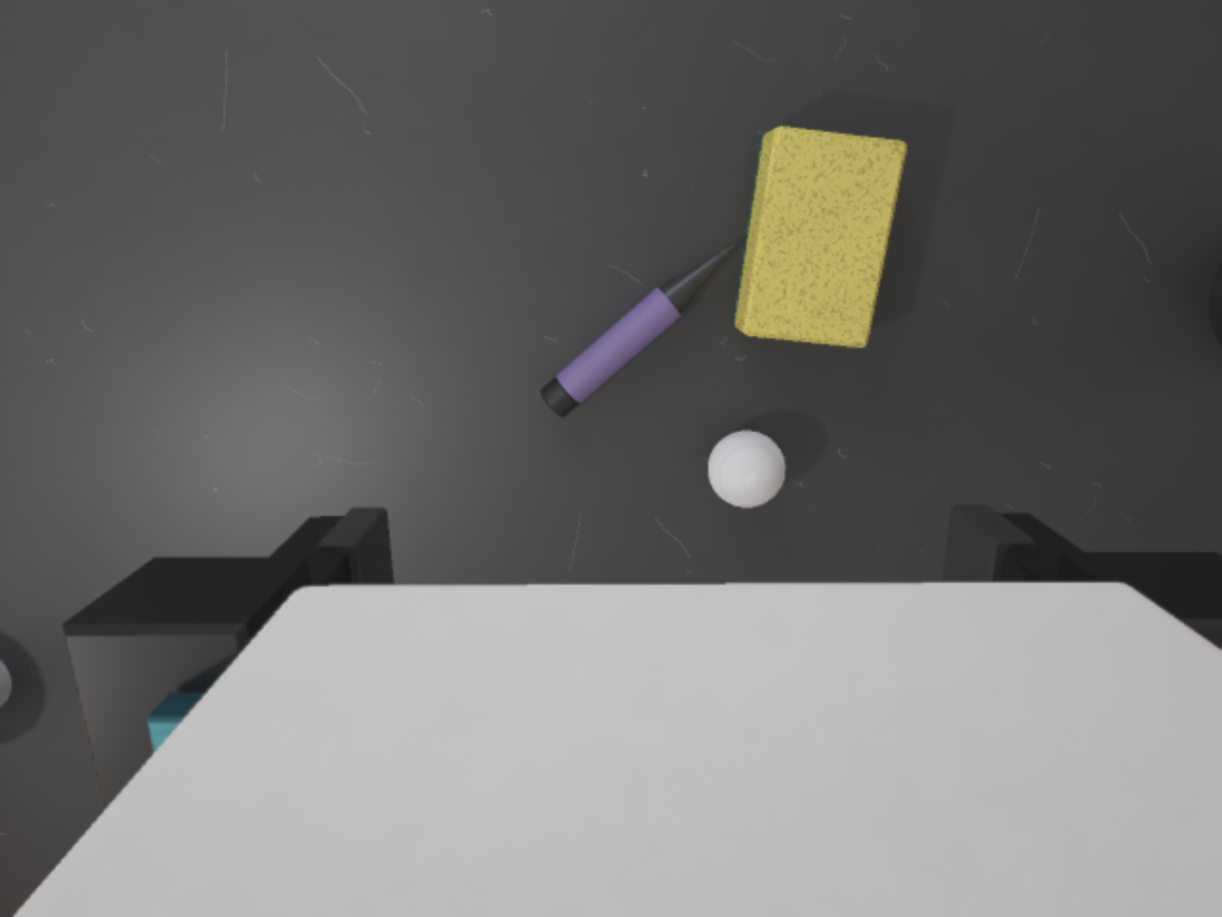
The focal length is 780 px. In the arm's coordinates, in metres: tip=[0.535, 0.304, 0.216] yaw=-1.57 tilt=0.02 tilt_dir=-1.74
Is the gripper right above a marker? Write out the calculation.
Marker: at (627, 337)
Going straight down, the gripper lands at: (621, 350)
Gap right in the picture ≈ 0.003 m
Gap up in the picture ≈ 0.006 m
Picture right, in the arm's axes = (cos(yaw), sin(yaw)) = (cos(-1.57), sin(-1.57)) = (0.001, -1.000)
Picture up, in the arm's axes = (-sin(yaw), cos(yaw)) = (1.000, 0.001)
Move = gap right × picture right + gap up × picture up = 0.003 × (0.001, -1.000) + 0.006 × (1.000, 0.001) = (0.006, -0.003) m
New position = tip + move = (0.535, 0.304) + (0.006, -0.003) = (0.541, 0.301) m
Distance to move = √(0.006² + (-0.003)²) = 0.007 m
Lined up (within 0.02 m)? 0.007 < 0.02, so yes
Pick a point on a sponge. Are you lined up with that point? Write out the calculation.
Sponge: at (818, 235)
Going straight down, the gripper lands at: (621, 350)
Gap right in the picture ≈ 0.091 m
Gap up in the picture ≈ 0.054 m
Picture right, in the arm's axes = (cos(yaw), sin(yaw)) = (cos(-1.57), sin(-1.57)) = (0.001, -1.000)
Picture up, in the arm's axes = (-sin(yaw), cos(yaw)) = (1.000, 0.001)
Move = gap right × picture right + gap up × picture up = 0.091 × (0.001, -1.000) + 0.054 × (1.000, 0.001) = (0.054, -0.091) m
New position = tip + move = (0.535, 0.304) + (0.054, -0.091) = (0.589, 0.213) m
Distance to move = √(0.054² + (-0.091)²) = 0.106 m
Lined up (within 0.02 m)? 0.106 ≥ 0.02, so no
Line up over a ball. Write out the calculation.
Ball: at (747, 469)
Going straight down, the gripper lands at: (621, 350)
Gap right in the picture ≈ 0.062 m
Gap up in the picture ≈ -0.057 m
Picture right, in the arm's axes = (cos(yaw), sin(yaw)) = (cos(-1.57), sin(-1.57)) = (0.001, -1.000)
Picture up, in the arm's axes = (-sin(yaw), cos(yaw)) = (1.000, 0.001)
Move = gap right × picture right + gap up × picture up = 0.062 × (0.001, -1.000) + (-0.057) × (1.000, 0.001) = (-0.057, -0.062) m
New position = tip + move = (0.535, 0.304) + (-0.057, -0.062) = (0.478, 0.242) m
Distance to move = √((-0.057)² + (-0.062)²) = 0.084 m
Lined up to begin with (within 0.02 m)? 0.084 ≥ 0.02, so no
